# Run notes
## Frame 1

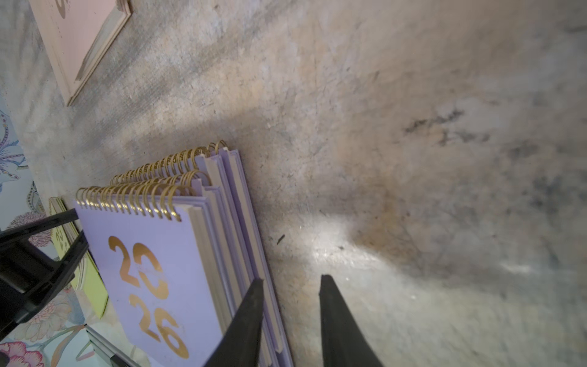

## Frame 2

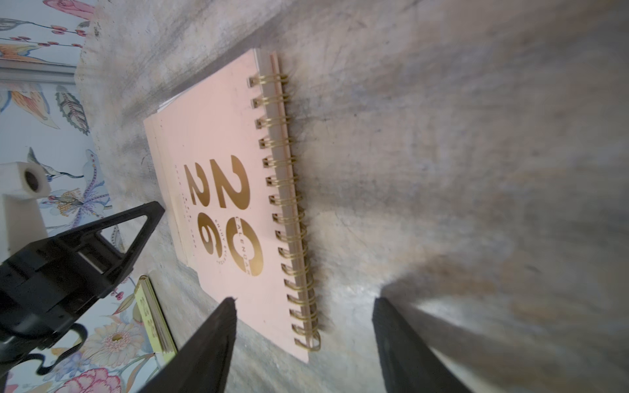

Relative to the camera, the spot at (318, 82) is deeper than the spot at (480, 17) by 0.035 meters.
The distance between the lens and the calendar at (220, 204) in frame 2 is 0.143 meters.
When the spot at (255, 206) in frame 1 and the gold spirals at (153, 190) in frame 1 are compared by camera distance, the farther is the spot at (255, 206) in frame 1.
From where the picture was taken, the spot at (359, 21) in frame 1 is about 0.089 meters away.
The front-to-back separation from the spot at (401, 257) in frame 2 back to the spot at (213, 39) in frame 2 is 0.045 meters.
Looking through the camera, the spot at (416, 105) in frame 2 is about 0.071 meters away.
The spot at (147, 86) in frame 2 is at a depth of 0.214 meters.
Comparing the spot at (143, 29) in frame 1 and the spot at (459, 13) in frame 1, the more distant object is the spot at (143, 29) in frame 1.
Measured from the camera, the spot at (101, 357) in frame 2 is 0.583 meters away.
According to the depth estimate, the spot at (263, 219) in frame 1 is 0.141 meters from the camera.
